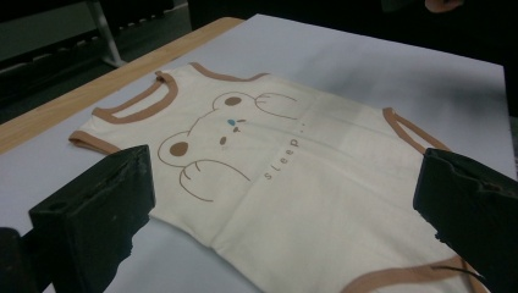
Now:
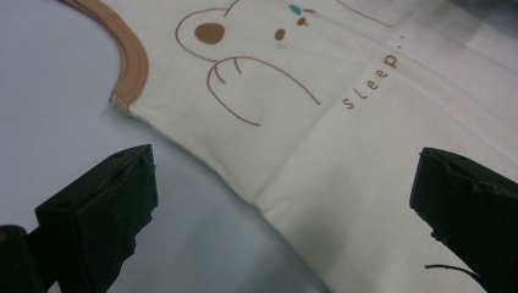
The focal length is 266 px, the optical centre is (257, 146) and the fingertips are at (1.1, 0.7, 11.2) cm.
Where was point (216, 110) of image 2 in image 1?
[186, 196]
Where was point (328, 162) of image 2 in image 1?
[255, 215]
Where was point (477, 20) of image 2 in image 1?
[359, 104]
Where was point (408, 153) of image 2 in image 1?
[307, 200]
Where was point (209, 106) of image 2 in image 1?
[181, 195]
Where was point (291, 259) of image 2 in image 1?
[235, 275]
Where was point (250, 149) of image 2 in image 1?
[207, 216]
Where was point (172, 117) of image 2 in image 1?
[160, 206]
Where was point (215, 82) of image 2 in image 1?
[184, 179]
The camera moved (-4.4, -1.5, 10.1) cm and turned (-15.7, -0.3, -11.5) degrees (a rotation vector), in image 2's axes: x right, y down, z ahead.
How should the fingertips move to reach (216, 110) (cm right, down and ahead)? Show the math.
In image 1: (186, 196)
Lens distortion: small
Without the rotation = (186, 196) rotated by (15.7, 0.3, 11.5) degrees = (187, 108)
Parallax in x = 187 − 216 = -29 px
Pixels from centre = 187 − 257 = -70 px
Depth = (focal length × move right − pixels from centre × move ahead) / parallax = (266 × (-4.4) − (-70) × 10.1) / (-29) = (-1170.4 − (-707)) / (-29) = -463.4 / (-29) = 16.0 cm
Right of the camera = (x − centre x) × depth / focal length = (216 − 257) × 16.0 / 266 = -2.5 cm
Down from the camera = (y − centre y) × depth / focal length = (110 − 146) × 16.0 / 266 = -2.2 cm
Offset = (right, down, depth) − fingertips = (-2.5, -2.2, 16.0) − (1.1, 0.7, 11.2) = (-3.6, -2.9, 4.8) cm
Between the fingers? no
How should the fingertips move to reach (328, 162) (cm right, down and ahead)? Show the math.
In image 1: (255, 215)
Lens distortion: small
Without the rotation = (255, 215) rotated by (15.7, 0.3, 11.5) degrees = (250, 140)
Parallax in x = 250 − 328 = -78 px
Pixels from centre = 250 − 257 = -7 px
Depth = (focal length × move right − pixels from centre × move ahead) / parallax = (266 × (-4.4) − (-7) × 10.1) / (-78) = (-1170.4 − (-70.7)) / (-78) = -1099.7 / (-78) = 14.1 cm
Right of the camera = (x − centre x) × depth / focal length = (328 − 257) × 14.1 / 266 = 3.8 cm
Down from the camera = (y − centre y) × depth / focal length = (162 − 146) × 14.1 / 266 = 0.8 cm
Offset = (right, down, depth) − fingertips = (3.8, 0.8, 14.1) − (1.1, 0.7, 11.2) = (2.7, 0.1, 2.9) cm
Between the fingers? no
